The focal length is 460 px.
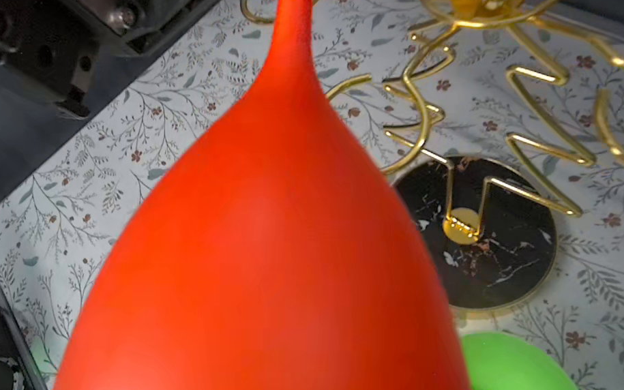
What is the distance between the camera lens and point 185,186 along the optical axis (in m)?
0.07

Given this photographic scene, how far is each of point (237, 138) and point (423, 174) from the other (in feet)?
1.47

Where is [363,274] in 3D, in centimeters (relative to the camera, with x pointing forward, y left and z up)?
(7.1, -0.7, -1.1)

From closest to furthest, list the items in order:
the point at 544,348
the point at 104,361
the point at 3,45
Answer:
the point at 104,361
the point at 3,45
the point at 544,348

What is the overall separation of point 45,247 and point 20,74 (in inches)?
20.86

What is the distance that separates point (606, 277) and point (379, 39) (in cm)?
36.1

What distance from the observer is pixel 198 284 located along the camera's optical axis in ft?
0.21

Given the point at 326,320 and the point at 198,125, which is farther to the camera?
the point at 198,125

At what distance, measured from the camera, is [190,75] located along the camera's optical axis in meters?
0.68

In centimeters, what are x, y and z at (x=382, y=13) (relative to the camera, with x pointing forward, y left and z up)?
(65.6, -9.4, 24.2)

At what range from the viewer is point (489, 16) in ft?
0.80

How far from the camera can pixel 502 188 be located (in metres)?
0.49

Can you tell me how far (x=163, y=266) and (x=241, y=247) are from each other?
1.2cm

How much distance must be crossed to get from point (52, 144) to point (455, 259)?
634 millimetres

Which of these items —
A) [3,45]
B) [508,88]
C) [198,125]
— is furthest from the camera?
[198,125]

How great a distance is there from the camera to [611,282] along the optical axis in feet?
1.48

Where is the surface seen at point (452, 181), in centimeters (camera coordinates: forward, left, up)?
(49.2, -13.6, 1.5)

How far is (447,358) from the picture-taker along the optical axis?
0.08 metres

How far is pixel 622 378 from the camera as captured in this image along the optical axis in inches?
16.47

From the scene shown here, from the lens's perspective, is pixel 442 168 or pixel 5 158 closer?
pixel 442 168

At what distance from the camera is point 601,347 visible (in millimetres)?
431

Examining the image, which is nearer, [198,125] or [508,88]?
[508,88]

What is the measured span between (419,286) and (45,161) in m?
0.73
